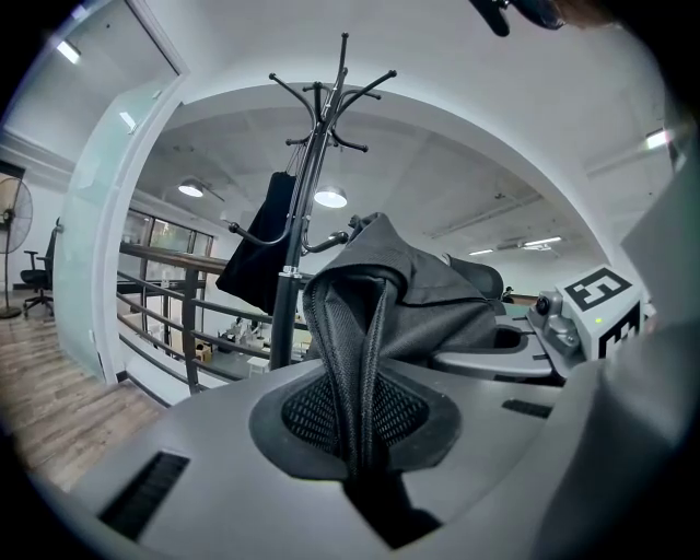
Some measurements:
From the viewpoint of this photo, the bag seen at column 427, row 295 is 15 centimeters away.
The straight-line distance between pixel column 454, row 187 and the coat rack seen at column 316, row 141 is 414 centimeters.
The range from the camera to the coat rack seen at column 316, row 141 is 33 centimeters.
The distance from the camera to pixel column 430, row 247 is 570 centimeters.
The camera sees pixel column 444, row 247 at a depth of 574 centimeters.
